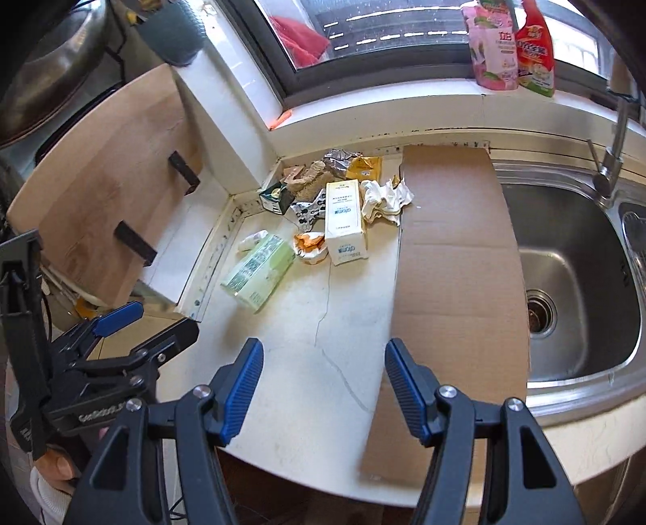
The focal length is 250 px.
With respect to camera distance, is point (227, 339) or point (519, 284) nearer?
point (519, 284)

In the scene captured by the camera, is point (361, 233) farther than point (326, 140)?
No

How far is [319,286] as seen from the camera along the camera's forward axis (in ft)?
1.108

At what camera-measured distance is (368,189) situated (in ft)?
1.111

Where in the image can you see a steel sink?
(573, 275)

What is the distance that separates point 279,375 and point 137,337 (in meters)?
0.422

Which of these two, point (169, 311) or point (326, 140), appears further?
point (326, 140)

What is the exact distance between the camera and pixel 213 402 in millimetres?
70

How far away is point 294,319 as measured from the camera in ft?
1.067

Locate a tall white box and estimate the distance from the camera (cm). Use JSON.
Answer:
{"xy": [345, 220], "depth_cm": 32.6}

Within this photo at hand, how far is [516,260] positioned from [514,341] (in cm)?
10.4

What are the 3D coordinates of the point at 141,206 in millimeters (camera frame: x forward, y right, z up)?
(268, -256, 99)

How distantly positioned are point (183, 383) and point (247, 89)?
560mm

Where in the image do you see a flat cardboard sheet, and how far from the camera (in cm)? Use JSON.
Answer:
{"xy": [456, 250], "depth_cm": 27.6}

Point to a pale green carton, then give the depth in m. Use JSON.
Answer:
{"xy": [259, 275], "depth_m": 0.322}

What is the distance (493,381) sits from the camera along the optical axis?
0.189 metres

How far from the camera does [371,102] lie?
363 millimetres

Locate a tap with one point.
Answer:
[610, 162]

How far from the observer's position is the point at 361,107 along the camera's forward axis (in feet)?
1.222

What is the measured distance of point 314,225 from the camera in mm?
400

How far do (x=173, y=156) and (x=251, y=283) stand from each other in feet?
0.795

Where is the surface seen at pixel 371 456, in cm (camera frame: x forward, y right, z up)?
(19.7, 4.7, -17.8)
